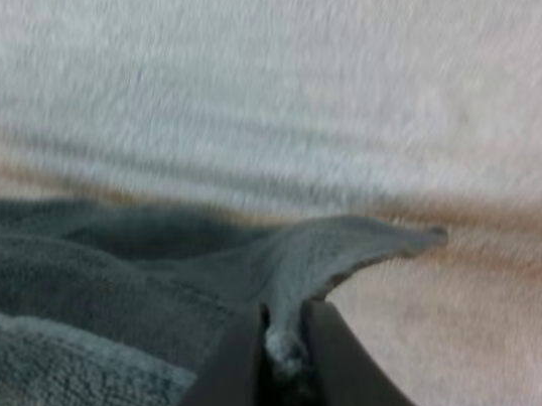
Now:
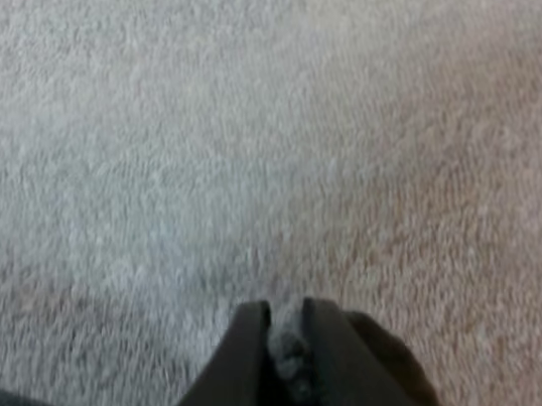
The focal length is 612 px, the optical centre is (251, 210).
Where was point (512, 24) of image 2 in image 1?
out of view
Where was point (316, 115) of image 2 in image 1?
out of view
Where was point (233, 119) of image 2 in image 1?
out of view
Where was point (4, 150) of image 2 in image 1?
out of view
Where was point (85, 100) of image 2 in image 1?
out of view
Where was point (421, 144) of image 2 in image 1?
out of view
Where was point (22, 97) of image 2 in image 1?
out of view
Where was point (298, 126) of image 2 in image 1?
out of view
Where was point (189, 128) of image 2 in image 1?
out of view
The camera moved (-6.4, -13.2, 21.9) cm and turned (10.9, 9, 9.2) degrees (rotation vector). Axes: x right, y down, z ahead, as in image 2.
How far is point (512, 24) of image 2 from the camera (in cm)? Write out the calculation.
Match in image 1: out of view, so can't triangulate
Depth ≈ 25.6 cm
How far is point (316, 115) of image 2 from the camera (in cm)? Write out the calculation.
Match in image 1: out of view, so can't triangulate
Depth ≈ 26.5 cm
